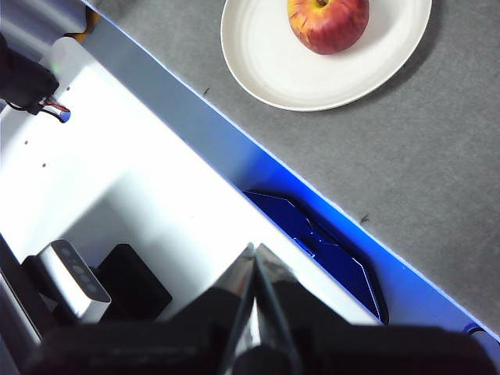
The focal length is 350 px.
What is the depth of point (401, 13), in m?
0.327
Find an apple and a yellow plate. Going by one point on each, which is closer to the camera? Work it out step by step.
Apple: pixel (328, 22), depth ≈ 30.7 cm
Yellow plate: pixel (273, 70), depth ≈ 36.7 cm
Compare the depths: 30.7 < 36.7
Closer: apple
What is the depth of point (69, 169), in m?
0.441
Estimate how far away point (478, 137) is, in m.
0.296
